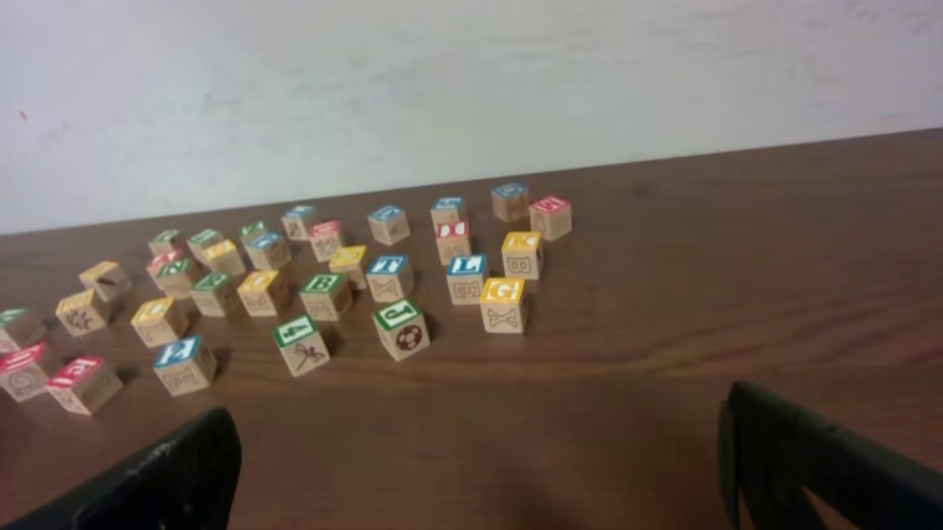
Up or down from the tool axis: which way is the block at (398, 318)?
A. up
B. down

B.

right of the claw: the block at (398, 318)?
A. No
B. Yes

A.

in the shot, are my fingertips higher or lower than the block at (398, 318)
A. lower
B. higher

A.

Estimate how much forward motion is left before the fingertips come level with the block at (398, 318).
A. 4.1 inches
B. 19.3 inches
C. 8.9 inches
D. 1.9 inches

C.

